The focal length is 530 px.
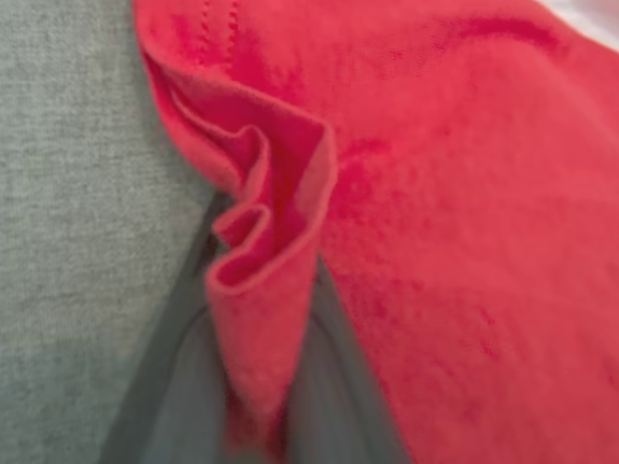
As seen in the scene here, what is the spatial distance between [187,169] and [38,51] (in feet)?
0.12

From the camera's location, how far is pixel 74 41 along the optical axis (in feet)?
0.31

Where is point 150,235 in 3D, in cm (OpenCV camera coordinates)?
(-2.9, 0.1, 9.4)

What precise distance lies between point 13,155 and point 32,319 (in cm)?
2.9

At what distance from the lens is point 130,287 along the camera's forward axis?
9.2cm

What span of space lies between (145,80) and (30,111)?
0.075 ft

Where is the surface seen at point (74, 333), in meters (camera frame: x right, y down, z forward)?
(-0.040, 0.017, 0.087)

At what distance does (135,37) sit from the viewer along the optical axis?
0.326 ft

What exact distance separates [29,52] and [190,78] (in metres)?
0.03

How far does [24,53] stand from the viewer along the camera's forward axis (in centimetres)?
9.0

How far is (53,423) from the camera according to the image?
0.08 metres

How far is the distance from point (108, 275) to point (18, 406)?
2.5 centimetres

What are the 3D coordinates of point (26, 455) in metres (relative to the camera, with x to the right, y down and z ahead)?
(-0.045, 0.036, 0.081)

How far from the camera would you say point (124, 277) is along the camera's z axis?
0.300ft

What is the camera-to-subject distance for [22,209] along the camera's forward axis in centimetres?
8.6

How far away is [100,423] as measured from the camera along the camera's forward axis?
3.41 inches

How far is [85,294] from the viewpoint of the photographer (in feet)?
0.29

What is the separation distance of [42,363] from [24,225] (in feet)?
0.08
